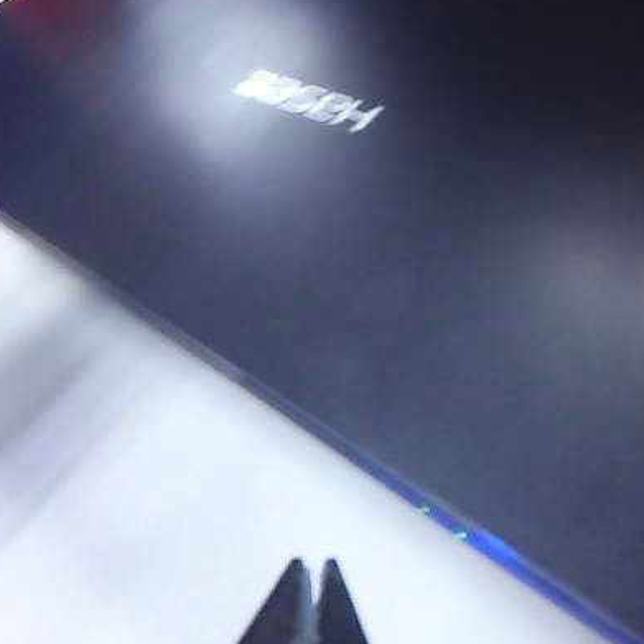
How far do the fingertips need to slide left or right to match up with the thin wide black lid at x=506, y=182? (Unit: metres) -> 0.037m to the right, roughly.
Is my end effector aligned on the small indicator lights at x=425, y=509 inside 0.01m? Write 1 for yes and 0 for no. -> 0
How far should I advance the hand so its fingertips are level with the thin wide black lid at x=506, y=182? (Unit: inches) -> Something like 4.1in.
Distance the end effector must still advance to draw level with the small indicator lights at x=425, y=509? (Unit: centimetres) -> Roughly 3.4cm ahead of the tips.
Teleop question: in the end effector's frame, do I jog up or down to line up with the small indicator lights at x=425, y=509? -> It's down.
